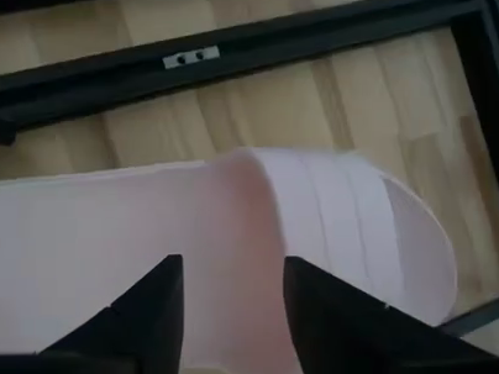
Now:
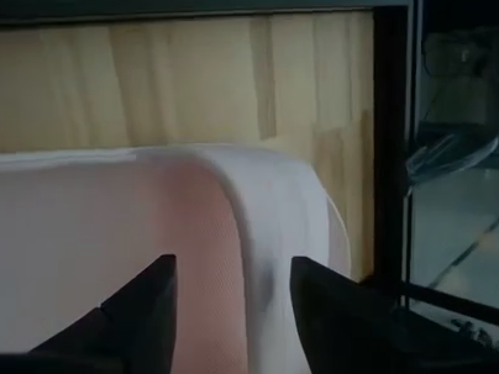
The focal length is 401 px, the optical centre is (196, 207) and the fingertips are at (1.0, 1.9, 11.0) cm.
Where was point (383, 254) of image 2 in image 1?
out of view
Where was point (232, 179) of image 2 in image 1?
[270, 176]
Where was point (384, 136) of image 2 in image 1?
[497, 137]
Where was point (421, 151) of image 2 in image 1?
out of view
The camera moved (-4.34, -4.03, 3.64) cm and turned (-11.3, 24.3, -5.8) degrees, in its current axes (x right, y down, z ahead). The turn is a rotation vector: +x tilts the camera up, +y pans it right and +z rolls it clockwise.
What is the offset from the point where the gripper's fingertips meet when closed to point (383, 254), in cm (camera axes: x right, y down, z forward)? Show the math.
Match in image 1: out of view, so can't triangulate
Depth by eye ~ 28.3 cm
Right of the camera = (x - centre x) * depth / focal length = (383 - 196) * 28.3 / 401 = 13.2 cm
Down from the camera = (y - centre y) * depth / focal length = (254 - 207) * 28.3 / 401 = 3.3 cm
From the fingertips = (right, down, depth) - fingertips = (13.2, 3.3, 28.3) - (1.0, 1.9, 11.0) = (12.2, 1.4, 17.3) cm
Between the fingers? no
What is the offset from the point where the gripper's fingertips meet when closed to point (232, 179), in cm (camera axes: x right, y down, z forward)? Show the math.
Match in image 1: (270, 176)
Lens distortion: small
With the camera's turn undone = (270, 176) rotated by (11.3, -24.3, 5.8) degrees = (104, 91)
Shift in x = 104 - 232 = -128 px
Pixels from centre = 104 - 196 = -92 px
Depth = (focal length * move right - pixels from centre * move ahead) / shift = (401 * (-4.34) - (-92) * 3.64) / (-128) = (-1740.34 - (-334.88)) / (-128) = -1405.46 / (-128) = 11.0 cm
Right of the camera = (x - centre x) * depth / focal length = (232 - 196) * 11.0 / 401 = 1.0 cm
Down from the camera = (y - centre y) * depth / focal length = (179 - 207) * 11.0 / 401 = -0.8 cm
From the fingertips = (right, down, depth) - fingertips = (1.0, -0.8, 11.0) - (1.0, 1.9, 11.0) = (0.0, -2.7, 0.0) cm
Between the fingers? no
